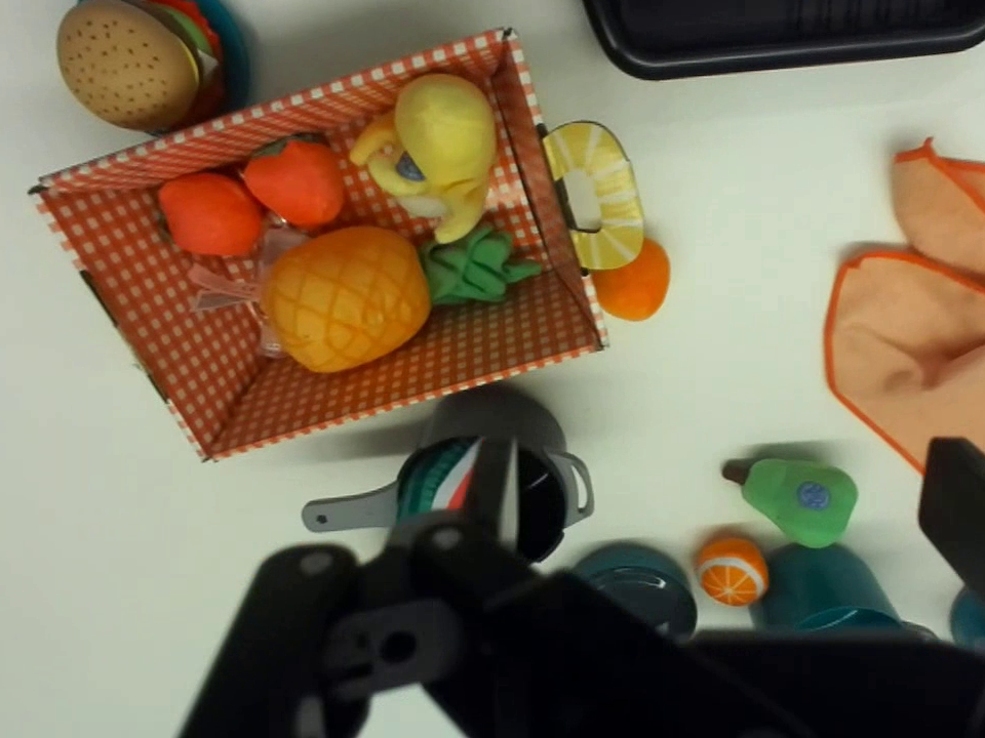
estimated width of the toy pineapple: 9 cm
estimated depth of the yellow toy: 36 cm
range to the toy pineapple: 42 cm
